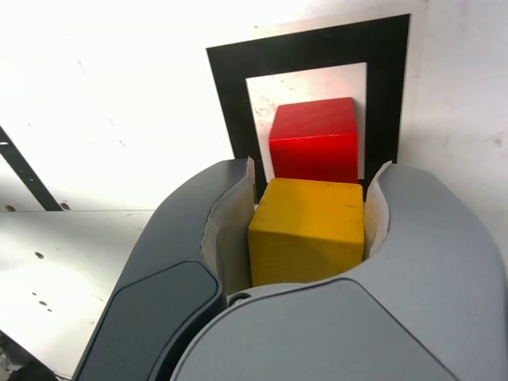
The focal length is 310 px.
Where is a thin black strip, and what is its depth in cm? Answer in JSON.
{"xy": [11, 154], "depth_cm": 24.0}
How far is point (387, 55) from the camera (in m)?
0.147
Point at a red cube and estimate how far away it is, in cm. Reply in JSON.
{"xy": [313, 134], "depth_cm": 13.8}
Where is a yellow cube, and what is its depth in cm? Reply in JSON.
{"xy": [305, 228], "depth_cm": 10.8}
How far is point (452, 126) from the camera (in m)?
0.162
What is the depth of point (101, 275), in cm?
32.6
